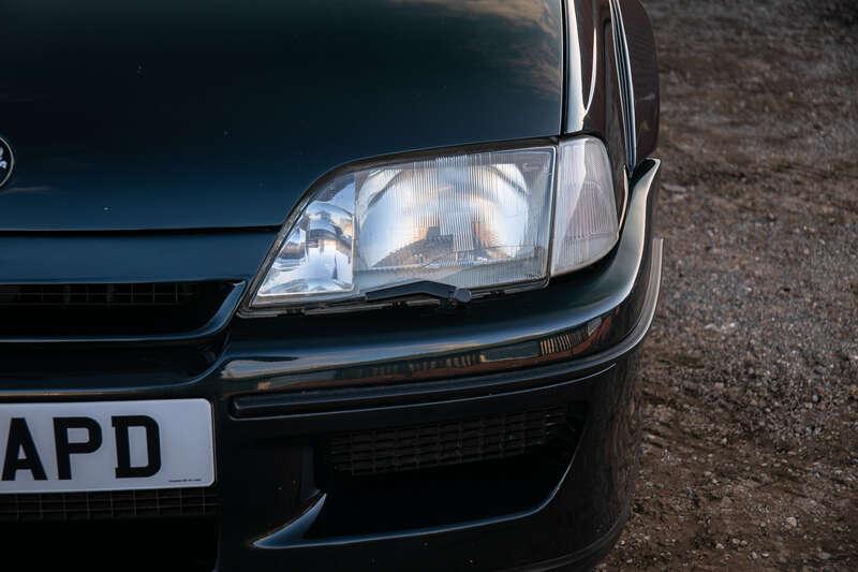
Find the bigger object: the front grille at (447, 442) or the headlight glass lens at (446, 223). headlight glass lens
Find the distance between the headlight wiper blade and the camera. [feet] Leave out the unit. 7.0
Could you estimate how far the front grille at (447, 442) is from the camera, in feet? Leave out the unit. 7.2
